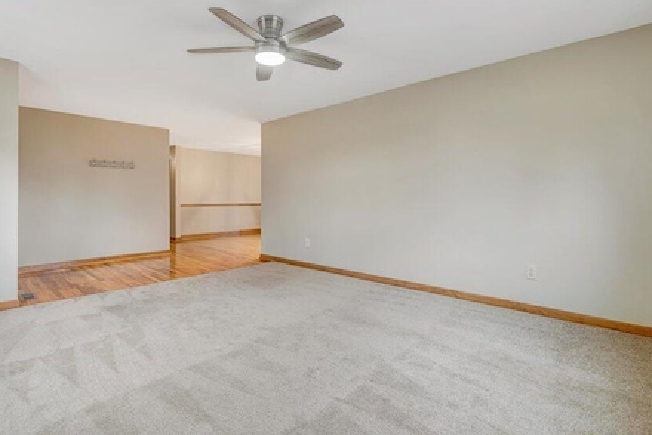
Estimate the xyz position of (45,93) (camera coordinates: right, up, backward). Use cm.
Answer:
(-334, 147, -373)

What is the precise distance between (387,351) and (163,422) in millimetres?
1413

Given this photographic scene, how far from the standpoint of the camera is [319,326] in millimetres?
2776

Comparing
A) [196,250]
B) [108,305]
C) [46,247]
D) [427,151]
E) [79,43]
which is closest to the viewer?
[79,43]

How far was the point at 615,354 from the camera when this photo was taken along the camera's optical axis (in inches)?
95.1

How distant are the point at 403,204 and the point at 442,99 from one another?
119 centimetres

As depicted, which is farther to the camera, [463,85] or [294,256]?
[294,256]

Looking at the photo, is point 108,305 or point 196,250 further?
point 196,250

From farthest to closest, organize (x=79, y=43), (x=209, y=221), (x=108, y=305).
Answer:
(x=209, y=221)
(x=108, y=305)
(x=79, y=43)

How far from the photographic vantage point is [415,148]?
3862 mm

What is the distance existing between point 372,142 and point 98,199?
424 cm

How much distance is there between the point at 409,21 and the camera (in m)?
2.43

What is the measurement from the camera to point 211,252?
6140 mm

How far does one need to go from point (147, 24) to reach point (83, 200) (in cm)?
370

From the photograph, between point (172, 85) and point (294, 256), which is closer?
point (172, 85)

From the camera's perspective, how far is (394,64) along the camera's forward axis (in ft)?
10.6

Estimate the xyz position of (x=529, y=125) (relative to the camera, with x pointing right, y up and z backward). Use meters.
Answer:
(1.79, 0.83, -3.15)

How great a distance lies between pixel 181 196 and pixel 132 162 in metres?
2.12

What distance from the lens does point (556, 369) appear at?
2201mm

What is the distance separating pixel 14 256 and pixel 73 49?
6.42 feet

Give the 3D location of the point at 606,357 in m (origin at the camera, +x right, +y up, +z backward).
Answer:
(1.78, -0.89, -2.37)

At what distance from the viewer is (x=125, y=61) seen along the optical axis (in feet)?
9.58

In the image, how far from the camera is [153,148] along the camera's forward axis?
5.59 metres
